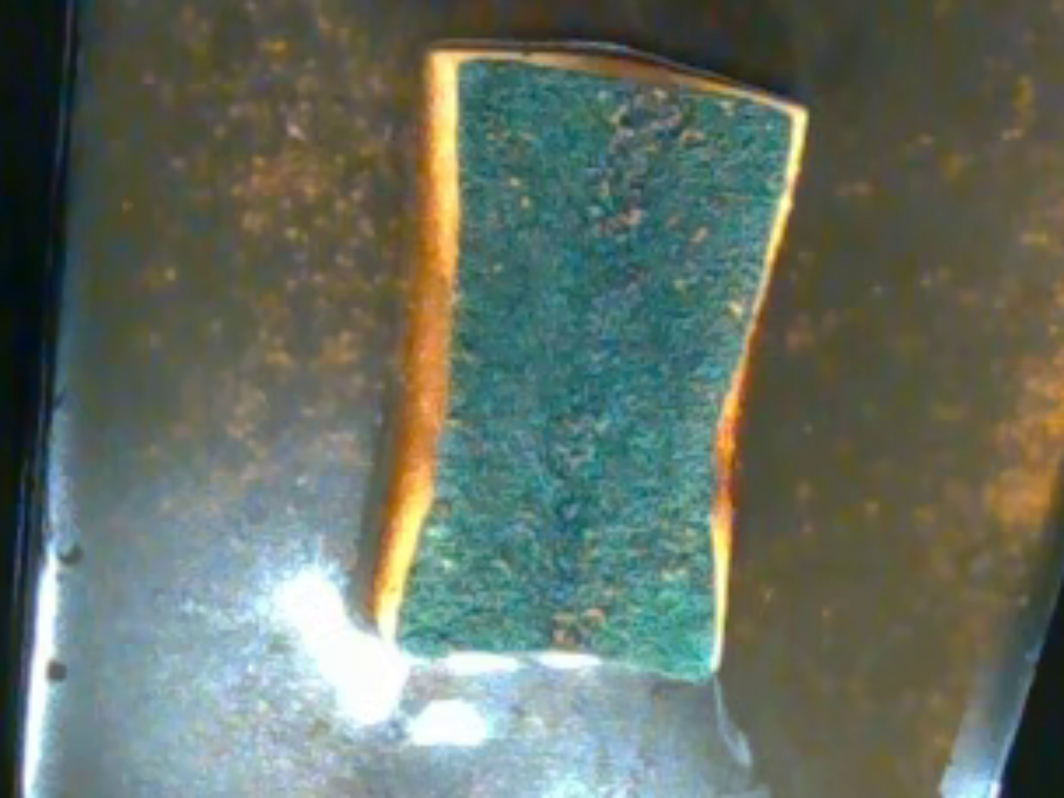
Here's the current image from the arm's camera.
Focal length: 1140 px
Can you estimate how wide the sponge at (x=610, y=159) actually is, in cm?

approx. 4.8 cm

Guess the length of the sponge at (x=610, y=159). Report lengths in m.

approx. 0.087 m

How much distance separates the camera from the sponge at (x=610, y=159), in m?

approx. 0.154 m

